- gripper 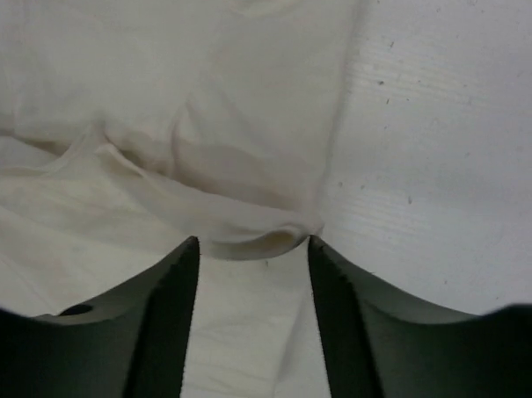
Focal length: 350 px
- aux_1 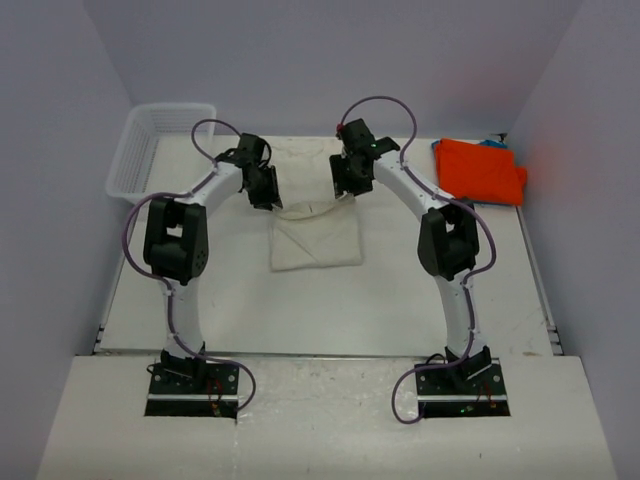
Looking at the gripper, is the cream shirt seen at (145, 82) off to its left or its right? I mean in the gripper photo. Left
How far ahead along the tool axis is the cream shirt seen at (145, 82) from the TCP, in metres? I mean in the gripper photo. 0.098 metres
